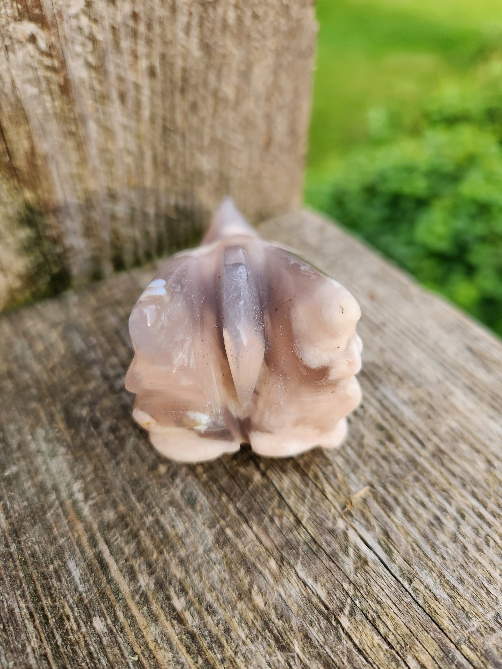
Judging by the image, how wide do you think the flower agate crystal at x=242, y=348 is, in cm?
About 4.8 cm
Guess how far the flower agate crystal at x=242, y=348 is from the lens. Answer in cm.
About 12.2 cm
